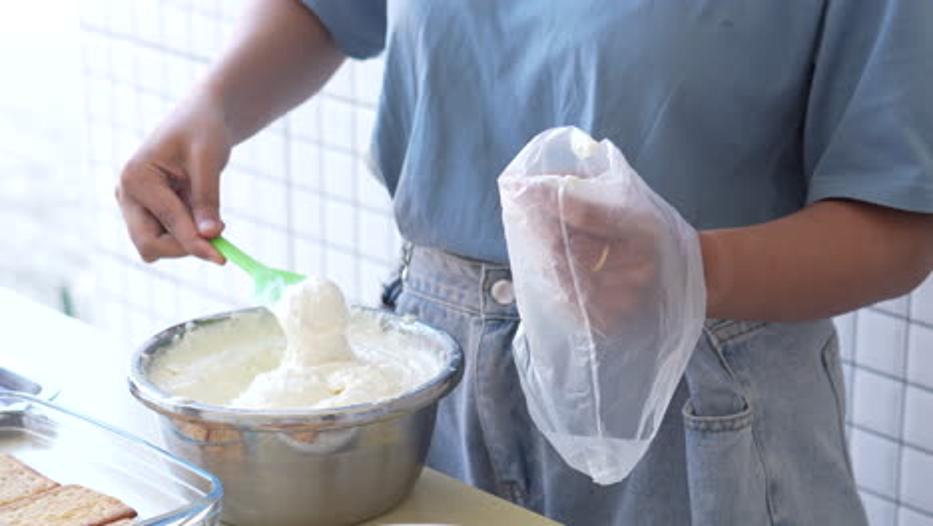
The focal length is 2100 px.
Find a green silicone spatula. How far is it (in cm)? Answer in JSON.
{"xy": [258, 271], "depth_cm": 167.0}
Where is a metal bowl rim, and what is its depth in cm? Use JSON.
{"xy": [292, 413], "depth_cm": 147.5}
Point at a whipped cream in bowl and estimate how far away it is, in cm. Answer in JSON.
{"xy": [298, 357], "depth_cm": 159.0}
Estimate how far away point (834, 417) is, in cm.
173.6
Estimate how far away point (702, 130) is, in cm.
163.3
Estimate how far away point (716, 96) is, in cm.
161.7
